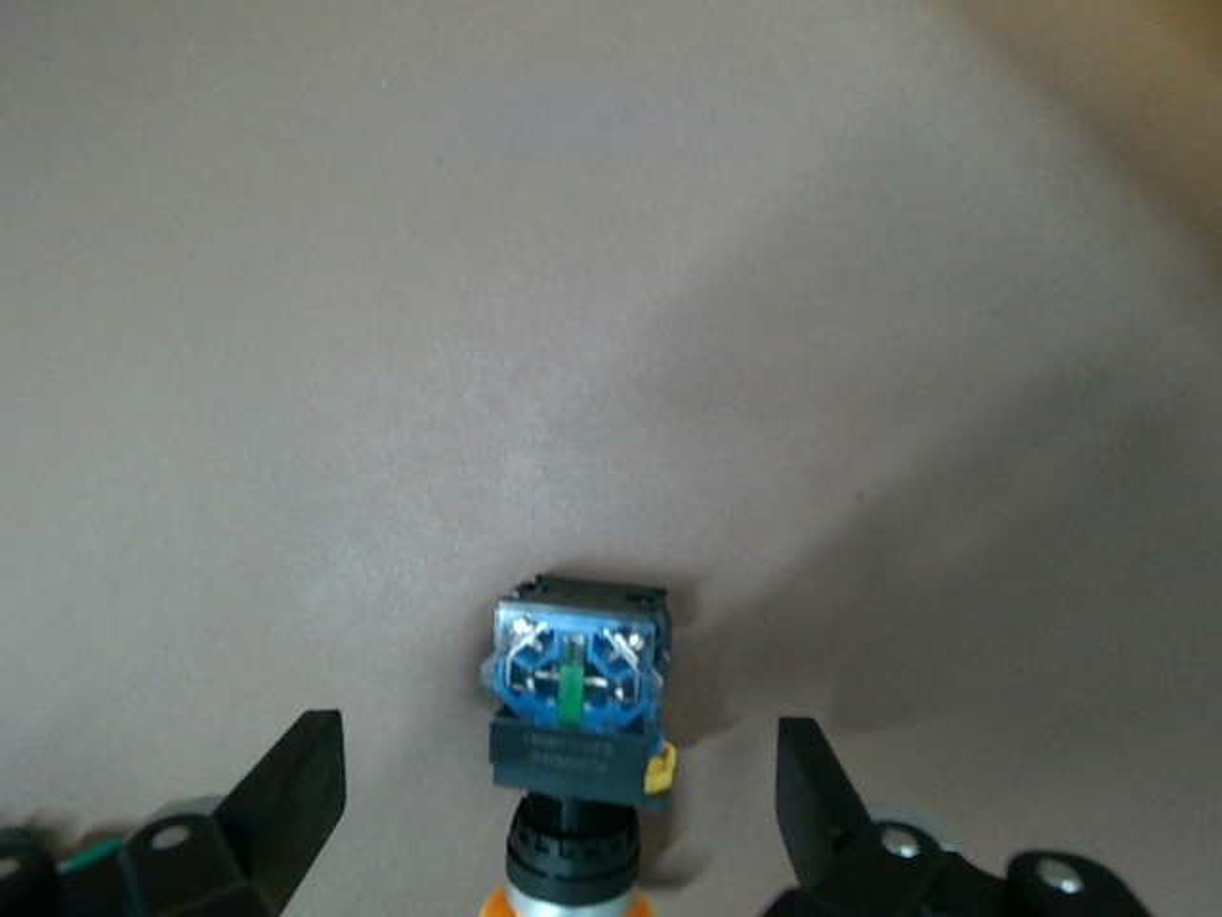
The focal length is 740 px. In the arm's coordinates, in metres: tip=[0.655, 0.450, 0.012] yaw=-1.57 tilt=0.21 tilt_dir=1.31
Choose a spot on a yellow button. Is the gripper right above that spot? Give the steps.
Yellow button: at (577, 690)
Spot straight below the gripper: (567, 730)
Offset right in the picture: about 0.007 m
Offset up in the picture: about 0.016 m
Picture right, in the arm's axes = (cos(yaw), sin(yaw)) = (cos(-1.57), sin(-1.57)) = (0.001, -1.000)
Picture up, in the arm's axes = (-sin(yaw), cos(yaw)) = (1.000, 0.001)
Move = offset right * picture right + offset up * picture up = 0.007 * (0.001, -1.000) + 0.016 * (1.000, 0.001) = (0.016, -0.007) m
New position = tip + move = (0.655, 0.450) + (0.016, -0.007) = (0.671, 0.443) m
Distance to move = sqrt(0.016^2 + (-0.007)^2) = 0.017 m
Lined up (within 0.02 m)? 0.017 < 0.02, so yes
